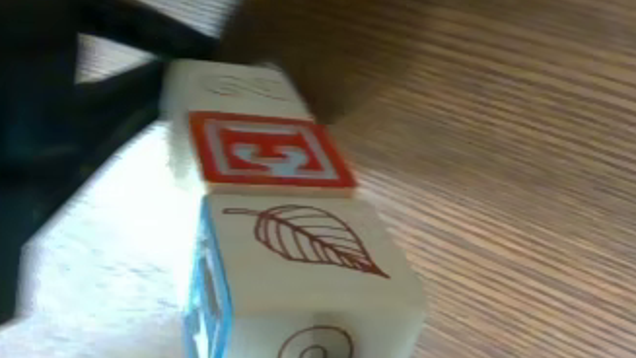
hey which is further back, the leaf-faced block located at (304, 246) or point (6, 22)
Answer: The leaf-faced block located at (304, 246).
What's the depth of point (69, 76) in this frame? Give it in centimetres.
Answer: About 8.6 cm.
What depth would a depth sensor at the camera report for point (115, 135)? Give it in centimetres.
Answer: About 15.3 cm.
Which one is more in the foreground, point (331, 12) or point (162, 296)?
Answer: Point (331, 12).
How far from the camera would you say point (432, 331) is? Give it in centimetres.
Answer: About 16.7 cm.
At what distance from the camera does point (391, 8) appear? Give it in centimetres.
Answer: About 14.6 cm.
